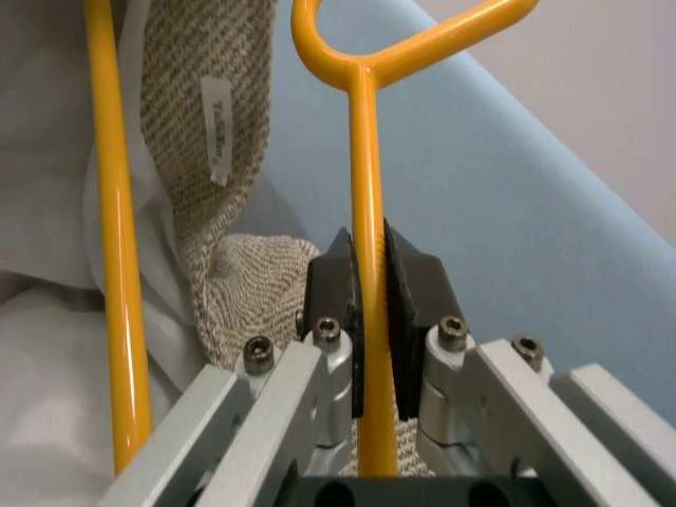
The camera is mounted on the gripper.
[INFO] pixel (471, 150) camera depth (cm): 55.9
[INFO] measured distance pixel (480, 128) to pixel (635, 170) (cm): 26.6
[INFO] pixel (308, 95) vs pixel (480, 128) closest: pixel (480, 128)
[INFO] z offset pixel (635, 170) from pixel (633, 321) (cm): 8.9
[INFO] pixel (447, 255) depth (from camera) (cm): 58.1
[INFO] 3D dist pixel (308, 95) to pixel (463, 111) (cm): 30.1
